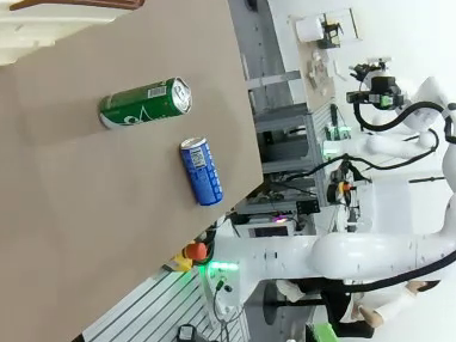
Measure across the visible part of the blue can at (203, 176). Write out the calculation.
True span: about 13.7 cm
Opposite edges: (191, 138), (212, 204)
Span in the image = sqrt((212 - 191)^2 + (204 - 138)^2) = 69 px
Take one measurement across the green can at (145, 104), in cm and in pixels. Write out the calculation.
True span: about 4.7 cm
Opposite edges: (141, 87), (149, 120)
Span in the image = sqrt((149 - 141)^2 + (120 - 87)^2) = 34 px
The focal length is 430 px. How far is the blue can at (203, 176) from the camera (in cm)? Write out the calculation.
Distance = focal length * true span / span in the image = 430 * 13.7 / 69 = 85.4 cm
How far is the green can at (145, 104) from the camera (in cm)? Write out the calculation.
Distance = focal length * true span / span in the image = 430 * 4.7 / 34 = 59.4 cm
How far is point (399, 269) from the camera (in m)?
0.903
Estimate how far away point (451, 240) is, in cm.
83.8
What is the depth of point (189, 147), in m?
0.808
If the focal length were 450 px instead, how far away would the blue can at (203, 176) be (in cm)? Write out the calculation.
Distance = focal length * true span / span in the image = 450 * 13.7 / 69 = 89.3 cm
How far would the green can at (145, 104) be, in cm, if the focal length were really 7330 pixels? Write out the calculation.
Distance = focal length * true span / span in the image = 7330 * 4.7 / 34 = 1013.3 cm
